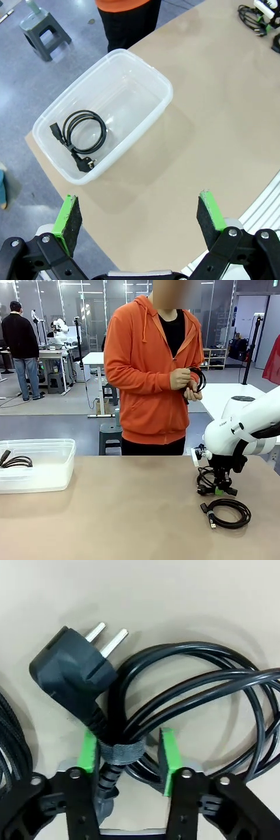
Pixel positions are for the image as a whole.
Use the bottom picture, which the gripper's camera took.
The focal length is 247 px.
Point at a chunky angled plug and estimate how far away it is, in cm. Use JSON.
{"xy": [69, 673], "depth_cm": 11.0}
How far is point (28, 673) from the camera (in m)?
0.14
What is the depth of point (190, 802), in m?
0.09
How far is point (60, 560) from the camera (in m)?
0.12
